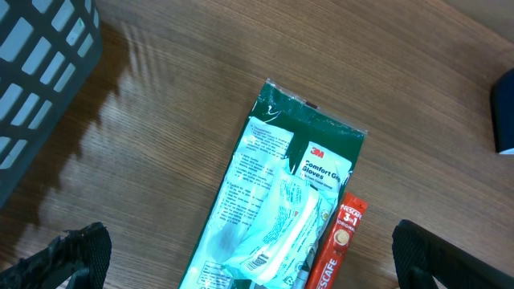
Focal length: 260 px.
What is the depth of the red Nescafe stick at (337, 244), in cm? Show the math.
Actual size: about 2.7 cm
Opposite edges: (326, 240), (347, 249)
Size in pixels = sqrt((347 - 326)^2 + (249 - 240)^2) = 23 px
Depth = focal length * actual size / size in pixels = 260 * 2.7 / 23 = 30.5 cm
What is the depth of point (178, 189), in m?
0.277
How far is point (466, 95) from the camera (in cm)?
37.1
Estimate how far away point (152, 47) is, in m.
0.292
